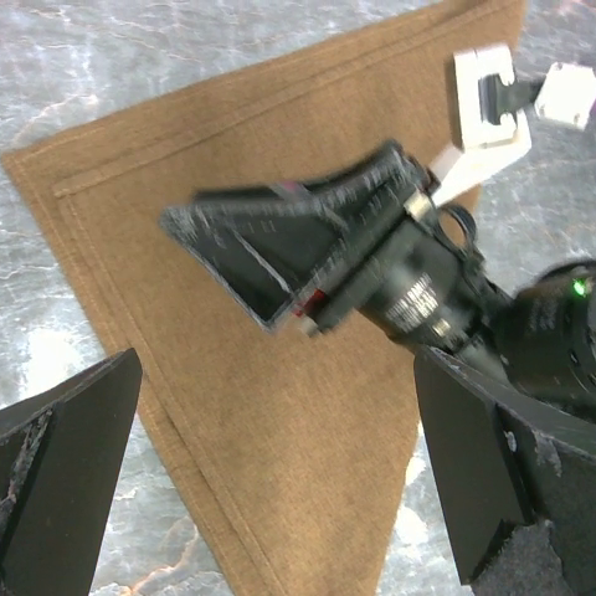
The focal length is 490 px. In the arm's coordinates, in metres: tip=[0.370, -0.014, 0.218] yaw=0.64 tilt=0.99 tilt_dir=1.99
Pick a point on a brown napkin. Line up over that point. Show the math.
Brown napkin: at (283, 433)
Spot straight below the gripper: (186, 347)
Error right in the picture ≈ 0.074 m
Error up in the picture ≈ -0.066 m
Picture right, in the arm's axes = (cos(yaw), sin(yaw)) = (cos(0.64), sin(0.64)) = (0.802, 0.597)
Picture up, in the arm's axes = (-sin(yaw), cos(yaw)) = (-0.597, 0.802)
Move = error right × picture right + error up × picture up = 0.074 × (0.802, 0.597) + (-0.066) × (-0.597, 0.802) = (0.099, -0.009) m
Target = tip + move = (0.370, -0.014) + (0.099, -0.009) = (0.469, -0.023) m
Length of the move = √(0.099² + (-0.009)²) = 0.099 m
Lined up before the move (within 0.02 m)? 0.099 ≥ 0.02, so no
